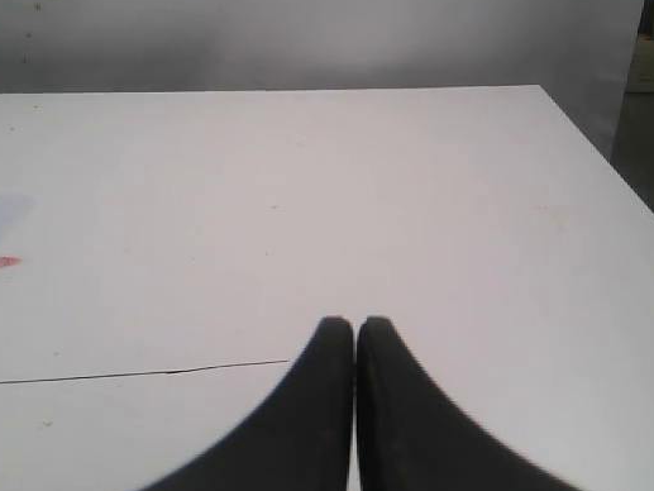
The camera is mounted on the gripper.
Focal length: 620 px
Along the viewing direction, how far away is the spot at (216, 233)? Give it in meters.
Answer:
0.456 meters.
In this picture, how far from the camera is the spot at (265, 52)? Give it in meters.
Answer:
It's roughly 0.708 meters from the lens.
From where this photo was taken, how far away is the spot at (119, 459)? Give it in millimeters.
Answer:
305 millimeters or so.
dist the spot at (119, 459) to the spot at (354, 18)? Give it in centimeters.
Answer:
Estimated: 53.9 centimeters.
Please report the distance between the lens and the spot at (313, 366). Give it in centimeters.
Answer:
The depth is 9.5 centimeters.
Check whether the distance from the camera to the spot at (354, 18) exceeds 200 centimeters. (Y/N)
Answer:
N
